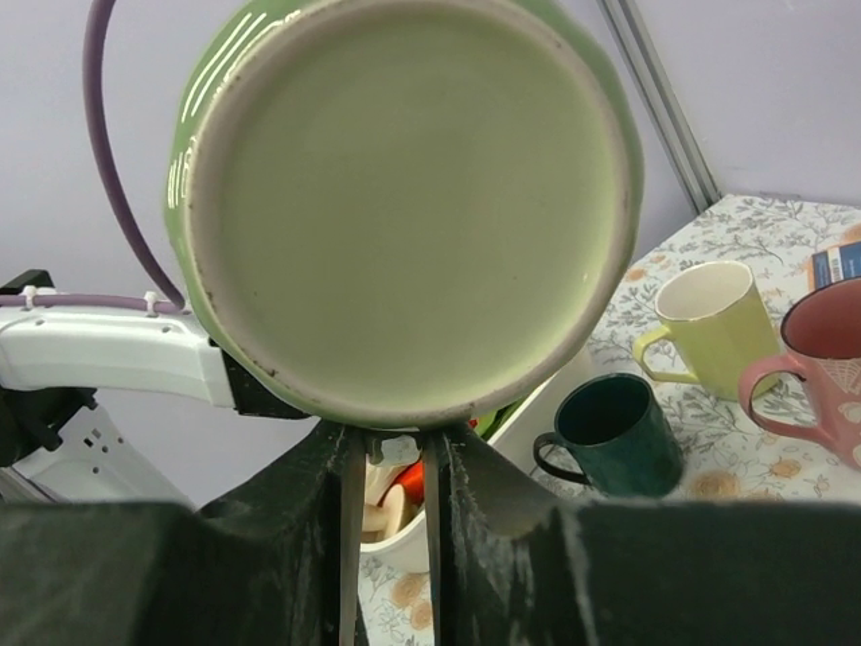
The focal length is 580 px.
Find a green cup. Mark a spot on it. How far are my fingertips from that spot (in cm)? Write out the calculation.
Where the fingertips would meet: at (395, 401), depth ≈ 14.9 cm
Green cup: at (620, 463), depth ≈ 47.7 cm
Ahead = object depth - fingertip depth = 47.7 - 14.9 = 32.8 cm
Right of the fingertips ≈ 18.4 cm
Down from the fingertips ≈ 9.2 cm
Distance = √(ahead² + right² + down²) = √(32.8² + 18.4² + 9.2²) = 38.7 cm
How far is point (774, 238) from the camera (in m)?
0.690
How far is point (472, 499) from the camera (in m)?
0.076
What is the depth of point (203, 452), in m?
0.841
